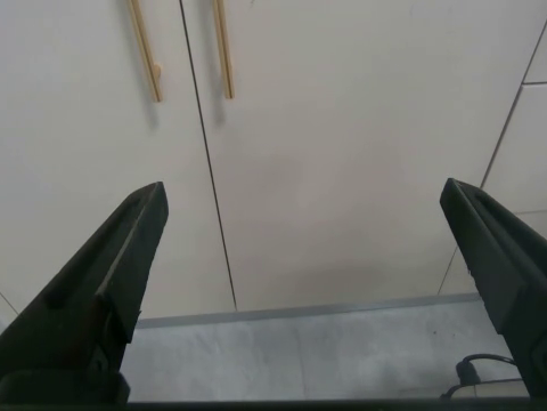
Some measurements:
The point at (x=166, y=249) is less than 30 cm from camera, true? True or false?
false
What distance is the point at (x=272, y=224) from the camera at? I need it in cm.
approximately 58 cm
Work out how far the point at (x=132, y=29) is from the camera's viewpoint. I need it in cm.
approximately 38 cm
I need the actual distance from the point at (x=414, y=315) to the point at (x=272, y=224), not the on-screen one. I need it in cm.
approximately 45 cm
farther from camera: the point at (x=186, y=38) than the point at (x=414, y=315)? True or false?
false
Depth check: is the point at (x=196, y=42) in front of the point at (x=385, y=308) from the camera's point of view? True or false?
true
